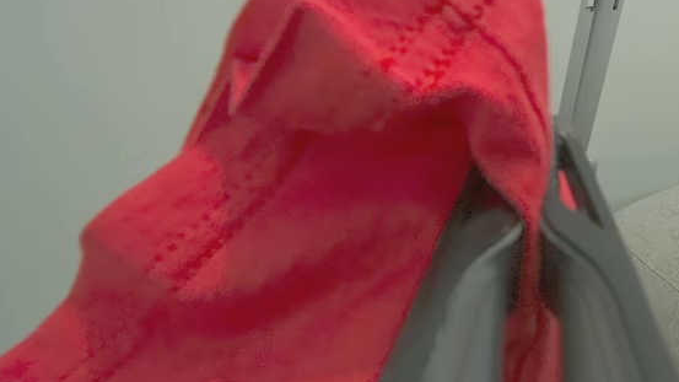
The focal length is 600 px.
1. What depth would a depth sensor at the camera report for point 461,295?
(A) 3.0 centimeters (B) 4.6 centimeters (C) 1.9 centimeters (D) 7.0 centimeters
(D) 7.0 centimeters
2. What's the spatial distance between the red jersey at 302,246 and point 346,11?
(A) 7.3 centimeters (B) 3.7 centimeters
(B) 3.7 centimeters
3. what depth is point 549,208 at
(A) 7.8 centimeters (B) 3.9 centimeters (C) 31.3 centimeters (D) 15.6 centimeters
(A) 7.8 centimeters
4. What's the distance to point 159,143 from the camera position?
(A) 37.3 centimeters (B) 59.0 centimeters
(B) 59.0 centimeters
